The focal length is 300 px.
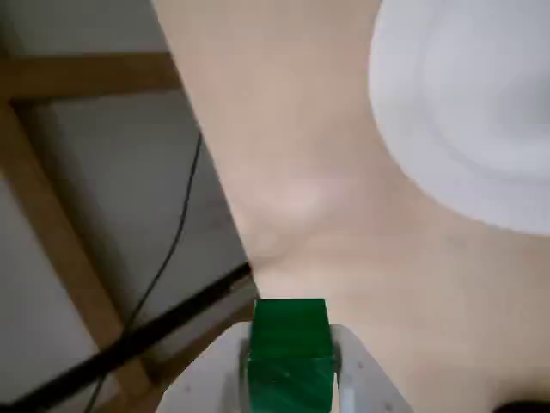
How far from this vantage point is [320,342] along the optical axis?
0.089 metres

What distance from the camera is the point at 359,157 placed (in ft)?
0.791

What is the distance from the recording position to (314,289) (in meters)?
0.334

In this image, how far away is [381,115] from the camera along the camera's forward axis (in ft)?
0.665

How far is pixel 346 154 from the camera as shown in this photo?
0.810ft

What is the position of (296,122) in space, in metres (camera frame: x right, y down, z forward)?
(0.040, -0.093, 0.267)

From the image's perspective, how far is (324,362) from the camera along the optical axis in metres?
0.085

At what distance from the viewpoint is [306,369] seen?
0.086m

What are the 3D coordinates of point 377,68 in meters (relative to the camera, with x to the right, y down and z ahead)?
(0.082, -0.102, 0.193)

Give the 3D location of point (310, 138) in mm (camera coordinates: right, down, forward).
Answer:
(53, -78, 264)

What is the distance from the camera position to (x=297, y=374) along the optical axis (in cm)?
8.6

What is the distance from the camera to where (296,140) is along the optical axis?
0.275m
